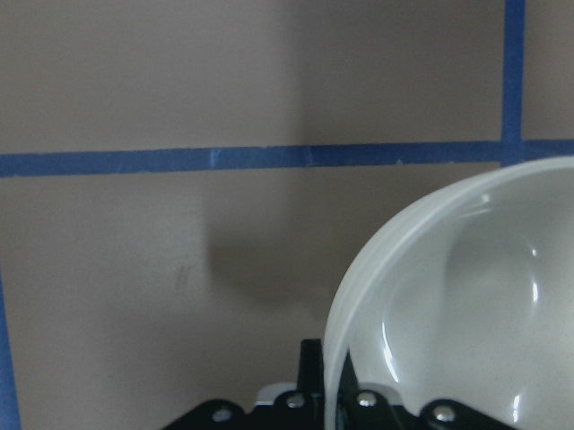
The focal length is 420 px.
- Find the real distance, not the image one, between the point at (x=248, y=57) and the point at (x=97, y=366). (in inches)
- 6.1 inches
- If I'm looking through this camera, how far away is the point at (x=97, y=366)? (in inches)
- 7.5 inches
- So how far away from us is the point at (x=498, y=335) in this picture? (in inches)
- 7.7 inches
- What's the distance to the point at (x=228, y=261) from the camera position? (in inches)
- 7.5 inches
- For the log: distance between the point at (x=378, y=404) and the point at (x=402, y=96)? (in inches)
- 5.2 inches
